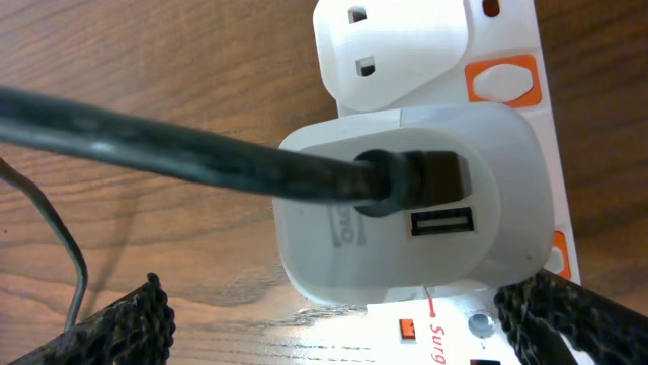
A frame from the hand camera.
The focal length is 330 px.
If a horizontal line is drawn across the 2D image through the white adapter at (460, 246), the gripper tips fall below it.
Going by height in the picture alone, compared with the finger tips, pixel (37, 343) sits lower.
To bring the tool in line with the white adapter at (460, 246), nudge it right.
